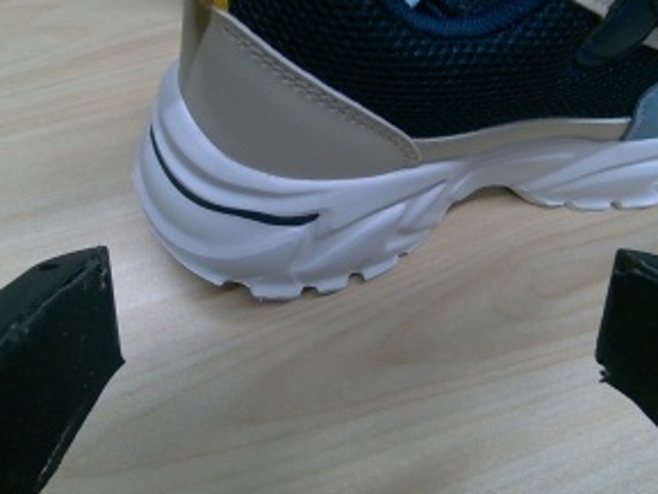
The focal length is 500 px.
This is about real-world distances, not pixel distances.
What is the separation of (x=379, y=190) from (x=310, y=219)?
0.018 metres

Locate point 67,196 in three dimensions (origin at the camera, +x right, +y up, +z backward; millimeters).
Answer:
(-86, 16, -158)

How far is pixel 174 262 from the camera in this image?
149mm

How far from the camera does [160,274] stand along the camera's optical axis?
147 mm

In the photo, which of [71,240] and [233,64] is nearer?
[233,64]

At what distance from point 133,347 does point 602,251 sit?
0.478ft

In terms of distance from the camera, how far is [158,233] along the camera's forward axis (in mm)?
134

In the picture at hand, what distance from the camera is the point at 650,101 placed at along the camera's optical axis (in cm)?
13.4

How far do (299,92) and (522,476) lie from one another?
0.351 feet

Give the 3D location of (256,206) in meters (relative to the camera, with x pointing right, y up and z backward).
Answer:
(-0.018, 0.010, -0.120)

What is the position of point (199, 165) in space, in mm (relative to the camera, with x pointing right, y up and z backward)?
(-31, 20, -117)

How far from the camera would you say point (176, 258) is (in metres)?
0.135

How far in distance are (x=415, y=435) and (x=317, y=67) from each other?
93 mm

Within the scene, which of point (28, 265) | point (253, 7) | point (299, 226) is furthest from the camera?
point (28, 265)

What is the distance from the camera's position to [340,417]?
129 mm

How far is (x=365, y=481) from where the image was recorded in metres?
0.122

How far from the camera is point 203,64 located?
0.104 m

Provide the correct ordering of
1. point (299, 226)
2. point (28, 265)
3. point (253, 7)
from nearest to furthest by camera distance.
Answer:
point (253, 7)
point (299, 226)
point (28, 265)

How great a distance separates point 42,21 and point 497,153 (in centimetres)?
19.2

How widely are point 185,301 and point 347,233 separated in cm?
5.2

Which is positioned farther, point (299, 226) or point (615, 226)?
point (615, 226)

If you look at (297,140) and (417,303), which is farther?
(417,303)

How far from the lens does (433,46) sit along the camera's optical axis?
97mm
